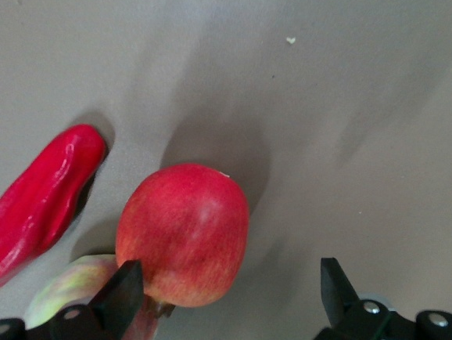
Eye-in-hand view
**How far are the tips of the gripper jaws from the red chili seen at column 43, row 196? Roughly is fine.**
11 centimeters.

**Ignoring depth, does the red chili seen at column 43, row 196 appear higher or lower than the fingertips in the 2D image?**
In the 2D image, the red chili seen at column 43, row 196 appears higher than the fingertips.

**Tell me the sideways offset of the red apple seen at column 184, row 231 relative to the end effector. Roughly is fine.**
2 centimeters left.

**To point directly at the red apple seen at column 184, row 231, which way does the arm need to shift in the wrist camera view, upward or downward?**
Up, in the camera frame.

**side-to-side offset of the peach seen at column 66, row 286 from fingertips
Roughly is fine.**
9 centimeters left, more or less.

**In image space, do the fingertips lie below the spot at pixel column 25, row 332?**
No.

